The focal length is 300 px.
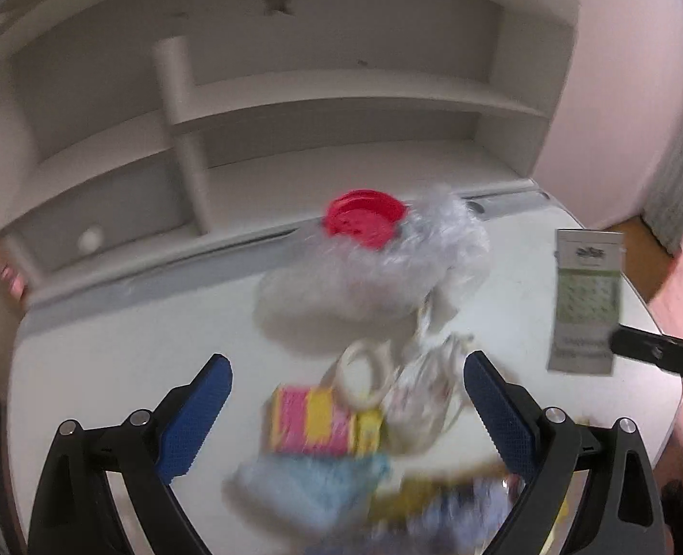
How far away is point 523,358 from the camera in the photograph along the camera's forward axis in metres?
0.22

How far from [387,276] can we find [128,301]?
24.2 centimetres

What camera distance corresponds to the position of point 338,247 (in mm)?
199

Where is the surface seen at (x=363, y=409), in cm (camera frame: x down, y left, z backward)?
(8.4, -1.4, -17.6)

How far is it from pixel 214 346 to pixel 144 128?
9.88 inches

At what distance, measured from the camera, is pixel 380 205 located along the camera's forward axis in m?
0.30

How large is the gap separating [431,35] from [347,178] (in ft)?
0.88

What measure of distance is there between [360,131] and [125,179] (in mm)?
336

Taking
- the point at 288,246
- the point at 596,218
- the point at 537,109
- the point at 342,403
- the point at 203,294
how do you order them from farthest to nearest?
1. the point at 596,218
2. the point at 537,109
3. the point at 288,246
4. the point at 203,294
5. the point at 342,403

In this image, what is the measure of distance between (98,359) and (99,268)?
0.11 metres

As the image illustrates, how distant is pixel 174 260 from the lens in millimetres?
266

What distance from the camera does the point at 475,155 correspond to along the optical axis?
444 mm

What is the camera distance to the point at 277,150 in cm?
39.4

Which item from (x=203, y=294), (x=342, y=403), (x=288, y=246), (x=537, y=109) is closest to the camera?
(x=342, y=403)

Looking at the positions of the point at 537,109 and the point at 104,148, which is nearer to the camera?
the point at 104,148

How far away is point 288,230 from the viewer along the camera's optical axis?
0.30m

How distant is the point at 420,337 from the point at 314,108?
8.59 inches

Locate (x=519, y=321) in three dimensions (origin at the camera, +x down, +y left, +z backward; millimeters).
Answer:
(42, -169, -242)

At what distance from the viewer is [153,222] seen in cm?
26.8

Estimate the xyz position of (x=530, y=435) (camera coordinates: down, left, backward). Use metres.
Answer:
(0.042, -0.050, -0.058)

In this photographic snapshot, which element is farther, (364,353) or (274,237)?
(274,237)

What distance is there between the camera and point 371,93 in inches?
9.92
